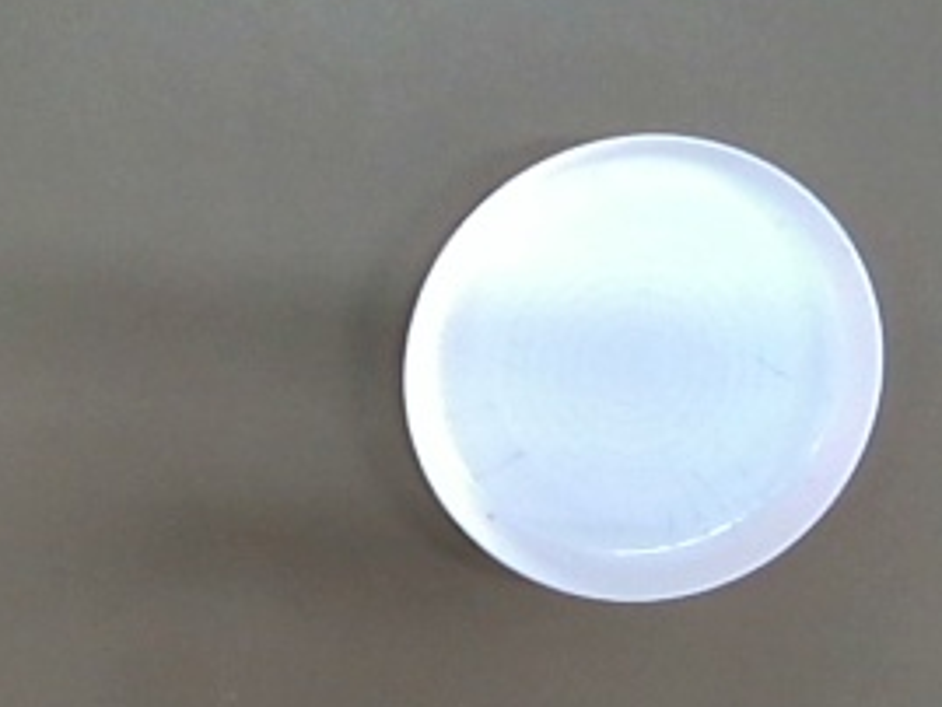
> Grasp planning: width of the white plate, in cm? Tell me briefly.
roughly 18.6 cm
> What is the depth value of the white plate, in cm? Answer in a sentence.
I'd estimate 53.5 cm.
